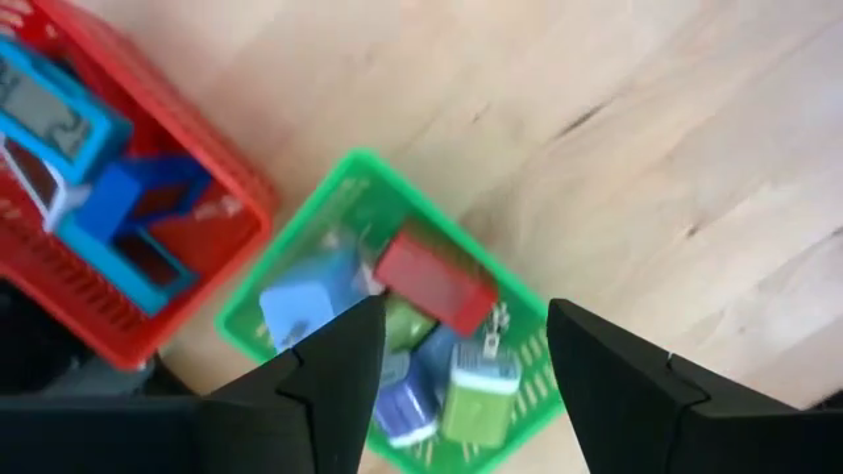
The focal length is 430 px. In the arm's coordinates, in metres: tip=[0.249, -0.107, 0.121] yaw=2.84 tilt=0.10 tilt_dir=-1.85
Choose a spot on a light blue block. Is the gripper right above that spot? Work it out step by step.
Light blue block: pixel (306, 300)
Where the gripper would land: (449, 241)
Gap right in the picture: about -0.056 m
Gap up in the picture: about -0.016 m
Picture right, in the arm's axes = (cos(yaw), sin(yaw)) = (cos(2.84), sin(2.84)) = (-0.955, 0.297)
Picture up, in the arm's axes = (-sin(yaw), cos(yaw)) = (-0.297, -0.955)
Move = gap right * picture right + gap up * picture up = -0.056 * (-0.955, 0.297) + (-0.016) * (-0.297, -0.955) = (0.058, -0.001) m
Goal = tip + move = (0.249, -0.107) + (0.058, -0.001) = (0.307, -0.108) m
Length of the move = sqrt(0.058^2 + (-0.001)^2) = 0.058 m
Lined up (within 0.02 m)? 0.058 >= 0.02, so no
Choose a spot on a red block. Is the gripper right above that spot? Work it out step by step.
Red block: pixel (435, 281)
Where the gripper would land: (449, 241)
Gap right in the picture: about -0.006 m
Gap up in the picture: about -0.021 m
Picture right, in the arm's axes = (cos(yaw), sin(yaw)) = (cos(2.84), sin(2.84)) = (-0.955, 0.297)
Picture up, in the arm's axes = (-sin(yaw), cos(yaw)) = (-0.297, -0.955)
Move = gap right * picture right + gap up * picture up = -0.006 * (-0.955, 0.297) + (-0.021) * (-0.297, -0.955) = (0.012, 0.018) m
Goal = tip + move = (0.249, -0.107) + (0.012, 0.018) = (0.261, -0.089) m
Length of the move = sqrt(0.012^2 + 0.018^2) = 0.022 m
Lined up (within 0.02 m)? 0.022 >= 0.02, so no
